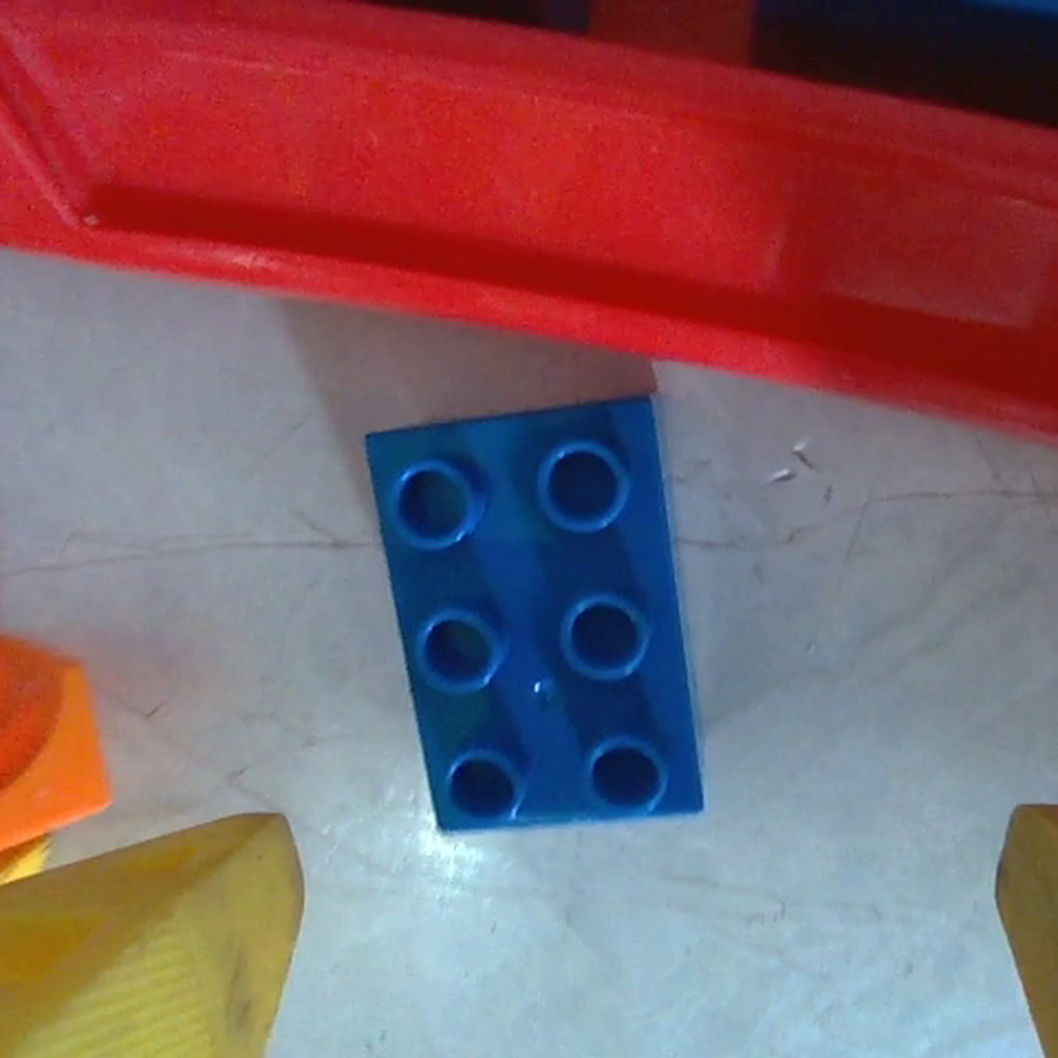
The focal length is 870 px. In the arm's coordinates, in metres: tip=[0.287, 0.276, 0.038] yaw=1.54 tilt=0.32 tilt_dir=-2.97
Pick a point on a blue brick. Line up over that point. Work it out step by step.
Blue brick: at (538, 613)
Going straight down, the gripper lands at: (648, 844)
Error right in the image ≈ -0.012 m
Error up in the image ≈ 0.026 m
Image right, in the arm's axes = (cos(yaw), sin(yaw)) = (cos(1.54), sin(1.54)) = (0.031, 1.000)
Image up, in the arm's axes = (-sin(yaw), cos(yaw)) = (-1.000, 0.031)
Move = error right · image right + error up · image up = -0.012 · (0.031, 1.000) + 0.026 · (-1.000, 0.031) = (-0.026, -0.011) m
Goal = tip + move = (0.287, 0.276) + (-0.026, -0.011) = (0.261, 0.265) m
Length of the move = √((-0.026)² + (-0.011)²) = 0.028 m
Already lined up (within 0.02 m)? 0.028 ≥ 0.02, so no
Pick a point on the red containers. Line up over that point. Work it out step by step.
Red containers: at (600, 201)
Going straight down, the gripper lands at: (648, 844)
Error right in the image ≈ -0.002 m
Error up in the image ≈ 0.063 m
Image right, in the arm's axes = (cos(yaw), sin(yaw)) = (cos(1.54), sin(1.54)) = (0.031, 1.000)
Image up, in the arm's axes = (-sin(yaw), cos(yaw)) = (-1.000, 0.031)
Move = error right · image right + error up · image up = -0.002 · (0.031, 1.000) + 0.063 · (-1.000, 0.031) = (-0.063, 0.000) m
Goal = tip + move = (0.287, 0.276) + (-0.063, 0.000) = (0.224, 0.276) m
Length of the move = √((-0.063)² + 0.000²) = 0.063 m
Already lined up (within 0.02 m)? 0.063 ≥ 0.02, so no
